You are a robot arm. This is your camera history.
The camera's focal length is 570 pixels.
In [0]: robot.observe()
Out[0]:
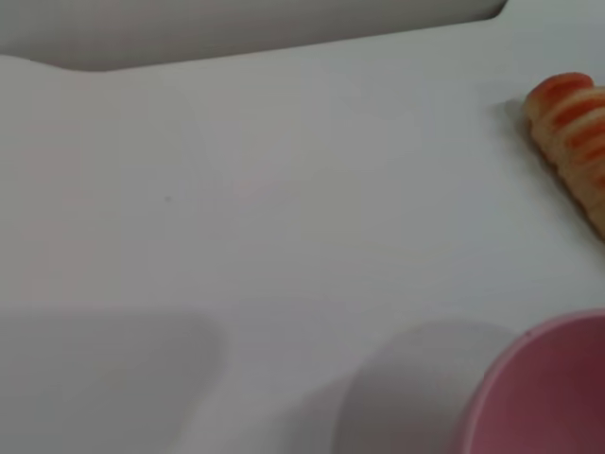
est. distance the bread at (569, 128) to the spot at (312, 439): 241 mm.
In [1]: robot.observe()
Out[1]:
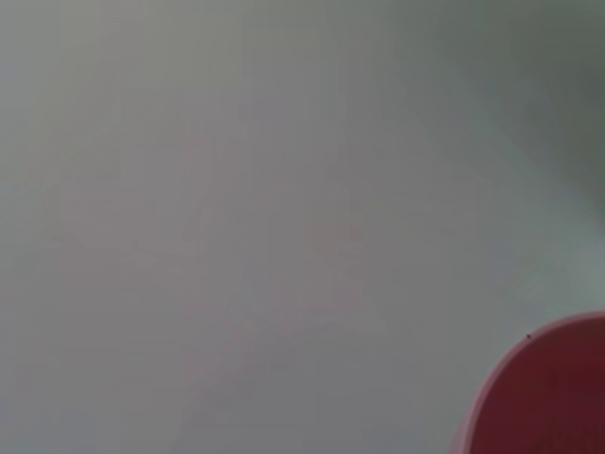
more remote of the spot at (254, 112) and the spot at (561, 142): The spot at (561, 142).
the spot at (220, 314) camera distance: 408 mm.
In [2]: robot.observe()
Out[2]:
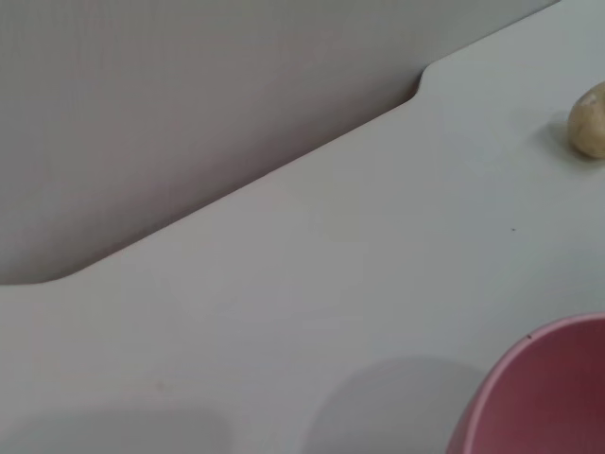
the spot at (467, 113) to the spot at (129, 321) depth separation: 159 mm.
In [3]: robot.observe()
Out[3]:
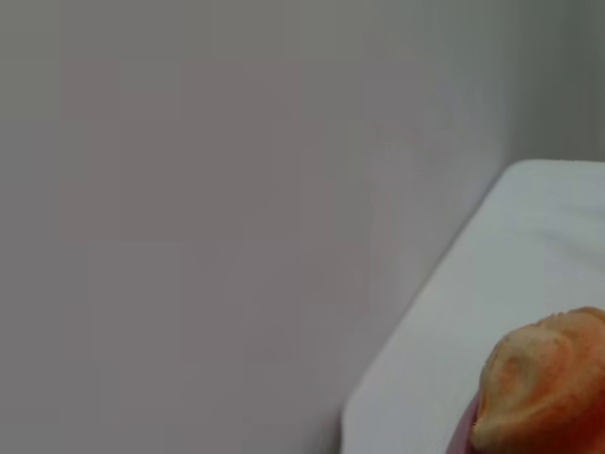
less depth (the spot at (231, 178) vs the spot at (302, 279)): The spot at (231, 178).
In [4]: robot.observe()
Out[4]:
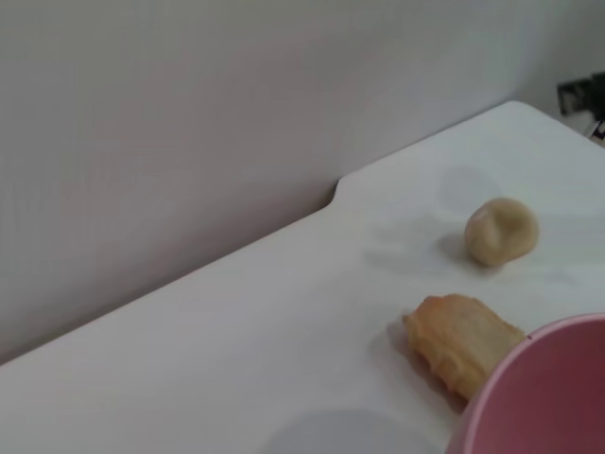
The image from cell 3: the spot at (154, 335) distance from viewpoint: 307 mm.
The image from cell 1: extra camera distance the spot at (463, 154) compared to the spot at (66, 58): 143 mm.
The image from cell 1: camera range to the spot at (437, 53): 715 mm.
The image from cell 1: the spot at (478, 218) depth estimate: 571 mm.
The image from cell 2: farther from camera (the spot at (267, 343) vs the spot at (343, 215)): The spot at (343, 215).
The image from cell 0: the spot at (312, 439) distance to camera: 232 mm.
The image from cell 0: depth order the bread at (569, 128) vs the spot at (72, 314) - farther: The bread at (569, 128).
